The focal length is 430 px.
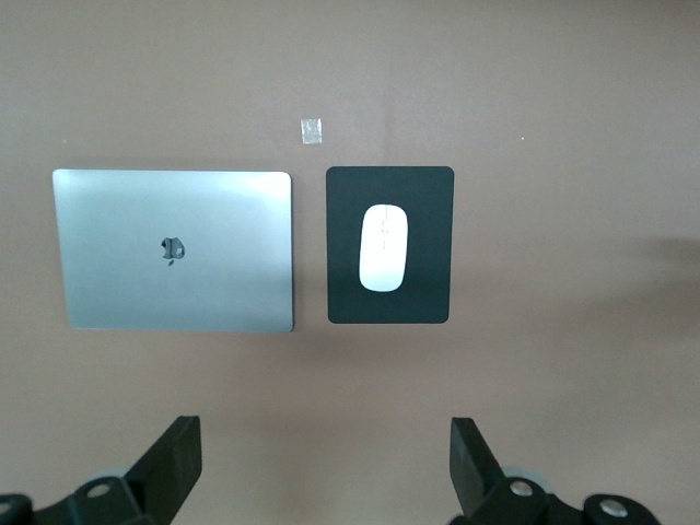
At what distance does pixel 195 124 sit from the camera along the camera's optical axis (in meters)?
0.53

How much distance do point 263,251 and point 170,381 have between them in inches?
9.26

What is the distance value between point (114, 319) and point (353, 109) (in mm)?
425

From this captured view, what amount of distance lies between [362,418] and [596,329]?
13.64 inches

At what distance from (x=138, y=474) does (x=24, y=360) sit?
2.069 feet

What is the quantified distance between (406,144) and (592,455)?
520 millimetres

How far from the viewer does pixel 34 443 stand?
61.7cm

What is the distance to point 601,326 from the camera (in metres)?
0.57

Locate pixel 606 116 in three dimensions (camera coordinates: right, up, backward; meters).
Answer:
(0.315, 0.188, -0.523)

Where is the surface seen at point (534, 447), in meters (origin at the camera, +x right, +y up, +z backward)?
(0.263, -0.263, -0.612)

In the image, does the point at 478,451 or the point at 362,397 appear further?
the point at 362,397

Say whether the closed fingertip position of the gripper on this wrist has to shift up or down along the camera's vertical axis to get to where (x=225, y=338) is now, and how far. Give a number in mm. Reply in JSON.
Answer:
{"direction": "down", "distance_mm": 36}

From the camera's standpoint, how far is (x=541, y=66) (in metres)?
0.51

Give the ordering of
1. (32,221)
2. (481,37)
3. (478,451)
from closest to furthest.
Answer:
(478,451) → (481,37) → (32,221)

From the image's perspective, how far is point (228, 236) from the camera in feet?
1.80

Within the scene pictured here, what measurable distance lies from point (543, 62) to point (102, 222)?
59.0 cm

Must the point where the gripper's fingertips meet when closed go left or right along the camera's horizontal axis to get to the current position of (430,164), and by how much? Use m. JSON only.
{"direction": "right", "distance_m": 0.108}

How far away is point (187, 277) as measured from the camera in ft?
1.84

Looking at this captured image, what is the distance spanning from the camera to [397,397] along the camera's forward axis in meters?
0.60

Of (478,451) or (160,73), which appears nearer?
(478,451)

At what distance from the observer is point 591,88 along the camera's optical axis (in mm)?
516

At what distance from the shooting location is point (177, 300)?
22.34 inches

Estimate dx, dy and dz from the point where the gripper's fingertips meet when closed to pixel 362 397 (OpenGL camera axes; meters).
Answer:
(0.023, -0.122, -0.434)

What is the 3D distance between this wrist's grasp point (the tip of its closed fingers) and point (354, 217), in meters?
0.41

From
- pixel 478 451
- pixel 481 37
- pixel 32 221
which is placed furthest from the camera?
pixel 32 221

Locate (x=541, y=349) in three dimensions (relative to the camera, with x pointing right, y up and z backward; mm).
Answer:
(260, -113, -582)

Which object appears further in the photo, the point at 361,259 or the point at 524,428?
the point at 524,428
